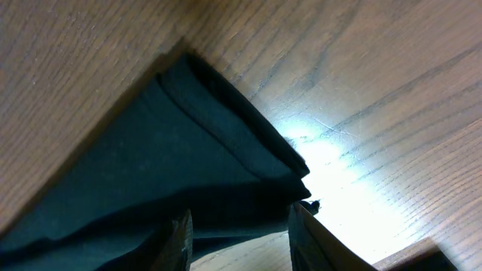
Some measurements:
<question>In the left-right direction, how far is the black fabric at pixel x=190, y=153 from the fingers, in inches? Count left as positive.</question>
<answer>1.4</answer>
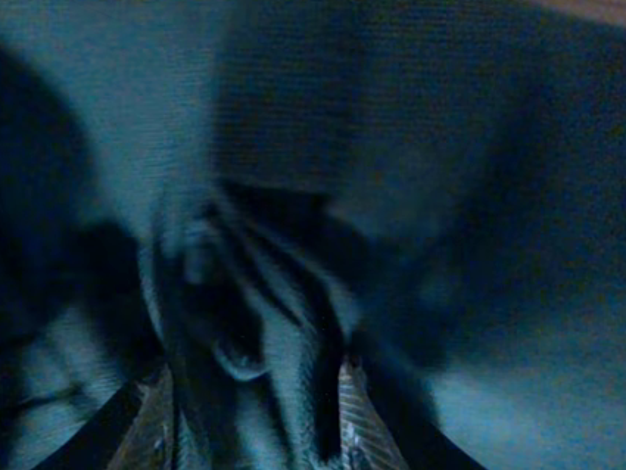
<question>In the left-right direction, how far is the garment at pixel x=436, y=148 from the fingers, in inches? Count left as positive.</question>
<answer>-1.6</answer>
